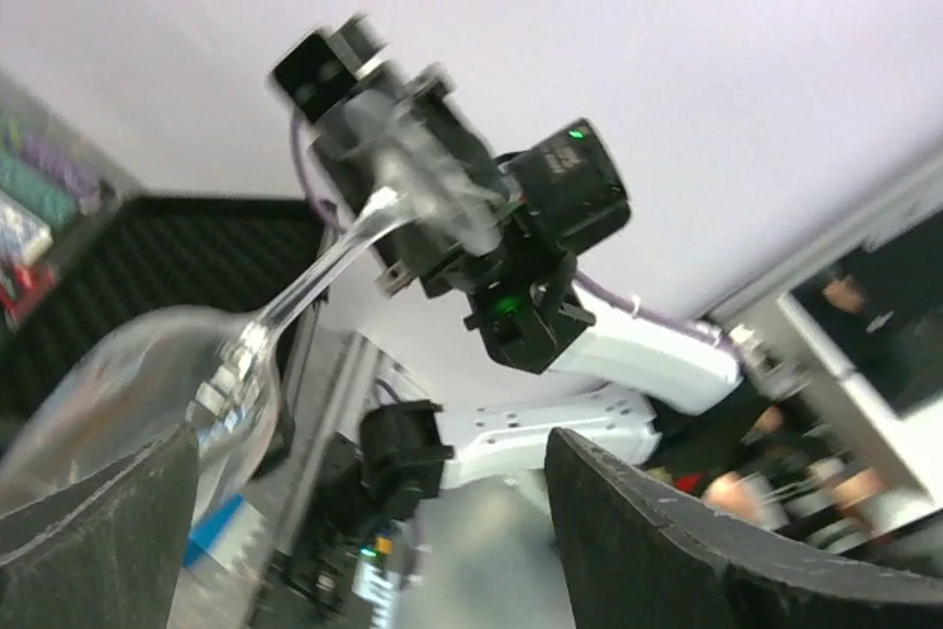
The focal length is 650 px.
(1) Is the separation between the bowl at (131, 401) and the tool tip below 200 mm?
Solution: Yes
